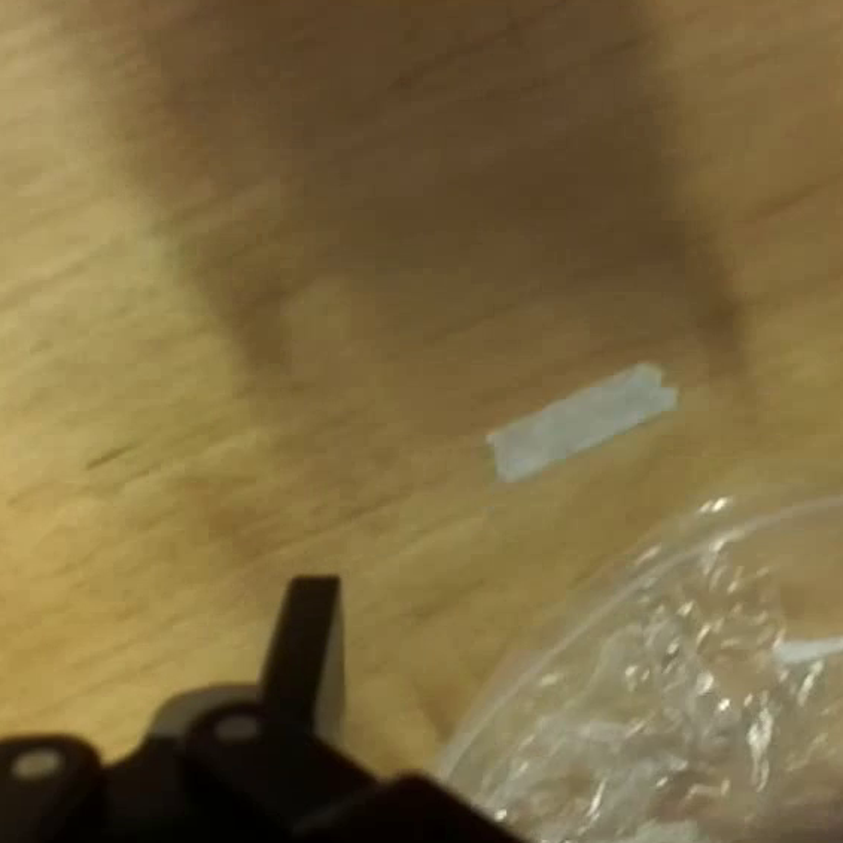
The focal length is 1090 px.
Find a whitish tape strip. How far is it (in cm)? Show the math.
Pixel: (580, 423)
Edge pixels: (493, 463), (665, 381)
Size in pixels = sqrt((665 - 493)**2 + (463 - 381)**2) = 191 px
Real size ~ 4.0 cm
Depth = focal length * real size / size in pixels = 1090 * 4.0 / 191 = 22.8 cm
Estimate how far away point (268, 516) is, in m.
0.234
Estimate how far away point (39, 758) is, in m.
0.105
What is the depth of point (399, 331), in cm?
22.0
